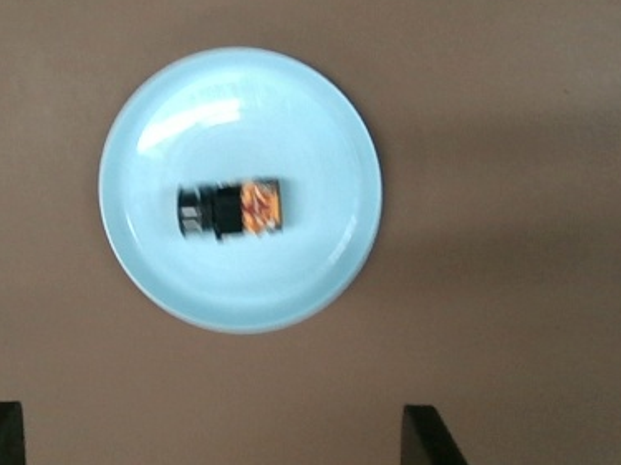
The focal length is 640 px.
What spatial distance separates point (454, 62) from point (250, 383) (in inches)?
10.21

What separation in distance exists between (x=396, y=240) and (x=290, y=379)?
12.3 centimetres

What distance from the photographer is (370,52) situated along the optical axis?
0.420m

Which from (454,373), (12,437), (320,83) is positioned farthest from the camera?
(454,373)

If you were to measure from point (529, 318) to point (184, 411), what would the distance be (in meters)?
0.248

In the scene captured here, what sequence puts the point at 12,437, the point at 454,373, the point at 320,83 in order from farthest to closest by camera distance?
the point at 454,373
the point at 320,83
the point at 12,437

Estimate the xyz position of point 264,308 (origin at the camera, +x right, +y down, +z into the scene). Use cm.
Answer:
(-3.2, 5.1, 44.0)

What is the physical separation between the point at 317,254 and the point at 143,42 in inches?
7.28

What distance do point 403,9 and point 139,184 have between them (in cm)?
21.0

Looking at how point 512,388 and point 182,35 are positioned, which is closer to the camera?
point 182,35

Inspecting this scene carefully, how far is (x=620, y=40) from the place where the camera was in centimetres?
42.0

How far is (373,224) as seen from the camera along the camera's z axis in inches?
16.68

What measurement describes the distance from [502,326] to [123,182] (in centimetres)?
27.5

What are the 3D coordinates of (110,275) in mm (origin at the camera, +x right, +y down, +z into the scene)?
(-142, 30, 445)

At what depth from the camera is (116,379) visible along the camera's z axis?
458mm

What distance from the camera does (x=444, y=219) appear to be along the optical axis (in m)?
0.439

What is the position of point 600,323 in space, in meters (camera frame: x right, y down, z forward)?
(0.193, 0.060, 0.451)

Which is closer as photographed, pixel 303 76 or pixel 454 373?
pixel 303 76

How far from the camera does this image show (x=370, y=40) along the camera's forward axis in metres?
0.419

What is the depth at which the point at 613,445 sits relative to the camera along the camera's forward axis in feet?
1.529

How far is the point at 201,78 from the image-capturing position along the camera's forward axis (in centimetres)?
41.3

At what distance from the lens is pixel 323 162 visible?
427 millimetres

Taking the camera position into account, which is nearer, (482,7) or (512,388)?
(482,7)
